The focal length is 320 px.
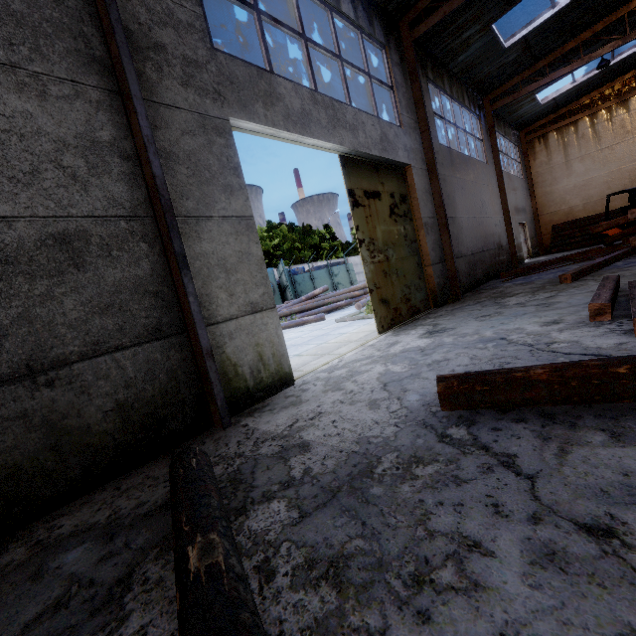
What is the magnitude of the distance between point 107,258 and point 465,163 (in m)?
12.5

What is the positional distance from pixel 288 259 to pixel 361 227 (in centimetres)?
2352

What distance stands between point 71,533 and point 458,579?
265 centimetres

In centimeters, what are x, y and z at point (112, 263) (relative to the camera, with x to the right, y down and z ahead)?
(-207, -55, 321)

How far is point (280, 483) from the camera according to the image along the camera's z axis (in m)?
2.34

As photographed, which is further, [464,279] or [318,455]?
[464,279]

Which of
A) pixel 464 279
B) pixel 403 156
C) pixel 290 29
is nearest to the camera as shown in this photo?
pixel 290 29

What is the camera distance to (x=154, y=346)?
341 cm

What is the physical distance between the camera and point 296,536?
1797mm

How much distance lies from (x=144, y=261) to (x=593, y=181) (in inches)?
972

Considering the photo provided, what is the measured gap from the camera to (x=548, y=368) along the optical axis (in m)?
2.44

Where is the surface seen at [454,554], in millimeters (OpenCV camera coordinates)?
(629, 1086, 1463)

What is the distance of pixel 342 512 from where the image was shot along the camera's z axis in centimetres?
190

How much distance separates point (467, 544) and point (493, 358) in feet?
9.29

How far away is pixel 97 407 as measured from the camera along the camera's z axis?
3000 millimetres

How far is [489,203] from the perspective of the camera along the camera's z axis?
1348cm

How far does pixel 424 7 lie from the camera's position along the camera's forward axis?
828cm

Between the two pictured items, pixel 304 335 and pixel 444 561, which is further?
pixel 304 335

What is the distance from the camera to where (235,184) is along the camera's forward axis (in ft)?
14.3

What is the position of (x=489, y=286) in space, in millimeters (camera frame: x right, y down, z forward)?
(5791, -1057, 10742)

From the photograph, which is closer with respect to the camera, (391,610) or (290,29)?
(391,610)

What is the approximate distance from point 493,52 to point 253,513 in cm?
1580

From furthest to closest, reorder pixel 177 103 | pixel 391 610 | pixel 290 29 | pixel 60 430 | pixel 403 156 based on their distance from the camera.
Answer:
1. pixel 403 156
2. pixel 290 29
3. pixel 177 103
4. pixel 60 430
5. pixel 391 610
